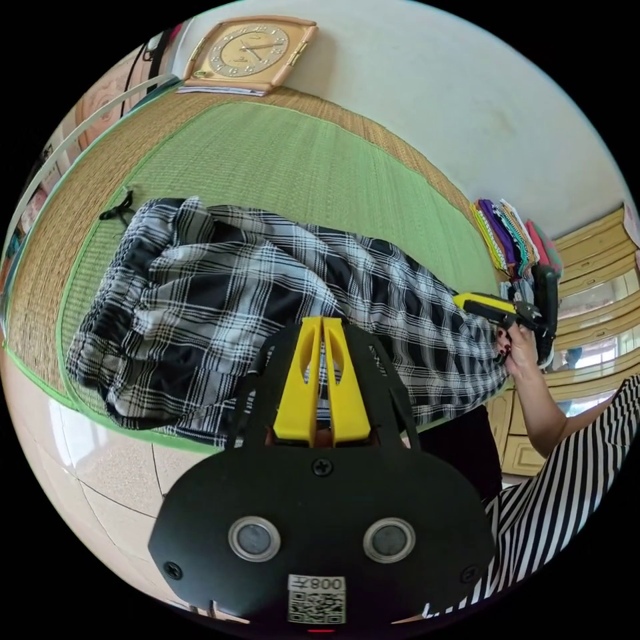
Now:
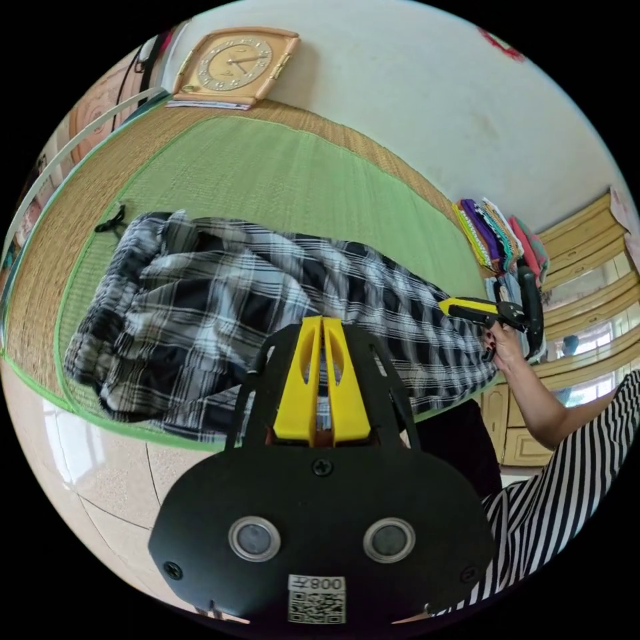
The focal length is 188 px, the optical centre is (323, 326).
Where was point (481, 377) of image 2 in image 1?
[491, 384]
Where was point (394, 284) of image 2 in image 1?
[416, 286]
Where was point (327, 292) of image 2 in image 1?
[351, 292]
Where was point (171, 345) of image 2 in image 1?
[185, 344]
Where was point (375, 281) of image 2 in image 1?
[399, 282]
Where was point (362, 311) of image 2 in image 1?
[385, 312]
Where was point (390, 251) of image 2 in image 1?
[412, 250]
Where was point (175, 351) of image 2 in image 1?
[190, 352]
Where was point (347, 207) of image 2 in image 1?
[370, 201]
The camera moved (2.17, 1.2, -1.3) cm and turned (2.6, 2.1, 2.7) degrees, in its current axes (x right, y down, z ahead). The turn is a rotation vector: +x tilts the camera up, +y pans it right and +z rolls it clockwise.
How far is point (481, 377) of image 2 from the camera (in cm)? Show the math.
Same point in image 1: (491, 384)
Lens distortion: too large to triangulate
Depth ≈ 44.4 cm
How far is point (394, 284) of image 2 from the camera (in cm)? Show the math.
Same point in image 1: (416, 286)
Lens distortion: too large to triangulate
Depth ≈ 35.9 cm
